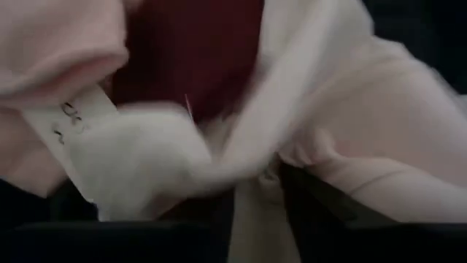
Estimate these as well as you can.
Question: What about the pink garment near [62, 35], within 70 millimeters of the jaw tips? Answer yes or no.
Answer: No.

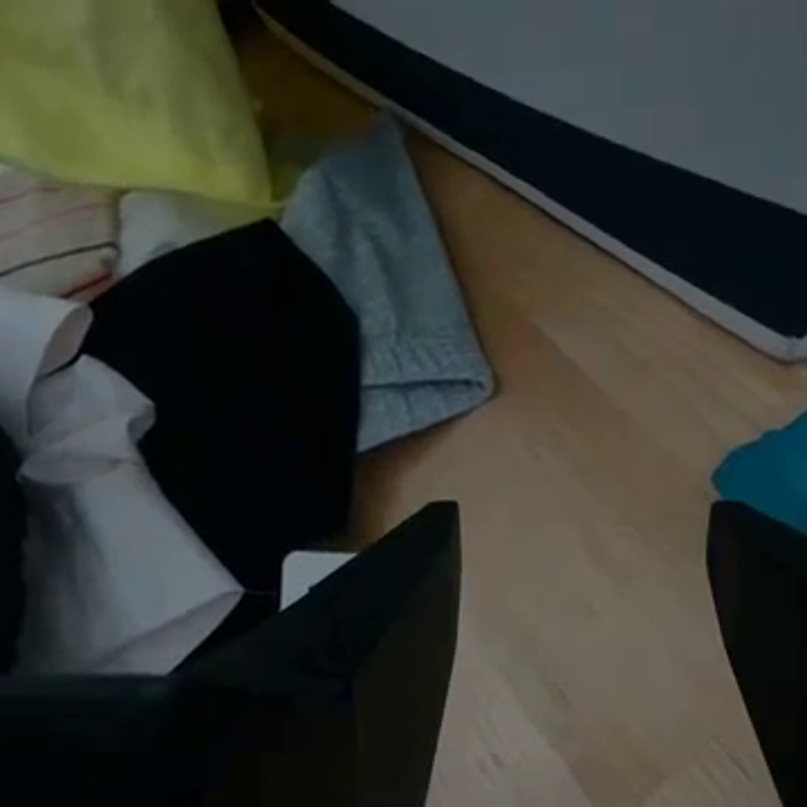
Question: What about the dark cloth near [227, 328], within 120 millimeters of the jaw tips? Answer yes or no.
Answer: No.

